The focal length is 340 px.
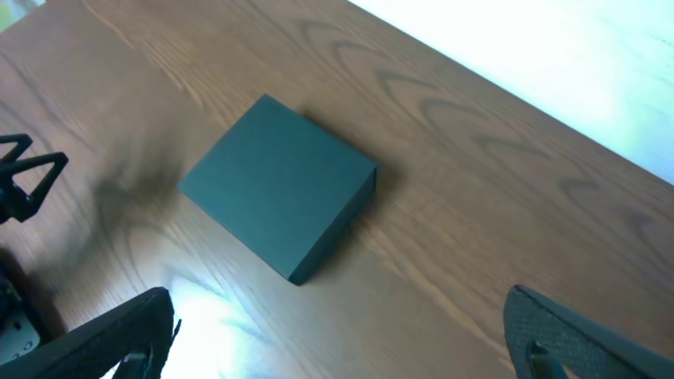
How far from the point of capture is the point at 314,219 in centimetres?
42.1

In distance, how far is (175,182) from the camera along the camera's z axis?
553 millimetres

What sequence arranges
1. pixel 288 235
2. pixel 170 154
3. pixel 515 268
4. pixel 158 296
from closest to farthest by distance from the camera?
pixel 158 296 → pixel 288 235 → pixel 515 268 → pixel 170 154

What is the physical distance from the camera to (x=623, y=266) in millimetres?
445

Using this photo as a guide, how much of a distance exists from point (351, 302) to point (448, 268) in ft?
0.458

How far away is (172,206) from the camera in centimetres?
53.7

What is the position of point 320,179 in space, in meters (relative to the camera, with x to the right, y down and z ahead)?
(-0.017, -0.011, 0.440)

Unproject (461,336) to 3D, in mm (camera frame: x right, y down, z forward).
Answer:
(163, 189, 433)

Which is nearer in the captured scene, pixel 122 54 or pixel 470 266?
pixel 470 266

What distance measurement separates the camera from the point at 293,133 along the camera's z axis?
1.540 feet

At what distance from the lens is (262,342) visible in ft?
1.482

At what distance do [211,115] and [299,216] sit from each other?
29.2 centimetres

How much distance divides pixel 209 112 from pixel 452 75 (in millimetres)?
426

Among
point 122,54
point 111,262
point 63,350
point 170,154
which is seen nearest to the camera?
point 63,350

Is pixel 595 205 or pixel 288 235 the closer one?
pixel 288 235

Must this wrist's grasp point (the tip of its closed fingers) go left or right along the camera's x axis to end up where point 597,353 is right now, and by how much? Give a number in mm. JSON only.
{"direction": "right", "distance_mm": 48}

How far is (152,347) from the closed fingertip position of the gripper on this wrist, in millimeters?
47

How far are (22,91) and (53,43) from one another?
0.120m

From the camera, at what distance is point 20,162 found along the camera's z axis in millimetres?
379

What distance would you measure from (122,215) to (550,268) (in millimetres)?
634

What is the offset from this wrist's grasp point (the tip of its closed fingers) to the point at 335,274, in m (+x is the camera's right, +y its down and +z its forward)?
(0.002, 0.085, 0.382)

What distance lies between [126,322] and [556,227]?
533 mm

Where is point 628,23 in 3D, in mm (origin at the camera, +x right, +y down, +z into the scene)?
(336, -188, 387)

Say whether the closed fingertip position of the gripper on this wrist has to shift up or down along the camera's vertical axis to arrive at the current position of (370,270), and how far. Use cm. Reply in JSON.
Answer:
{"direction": "down", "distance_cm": 7.9}

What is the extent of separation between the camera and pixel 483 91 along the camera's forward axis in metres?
0.565

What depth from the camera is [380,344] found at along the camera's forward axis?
0.438 meters

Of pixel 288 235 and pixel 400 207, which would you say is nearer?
pixel 288 235
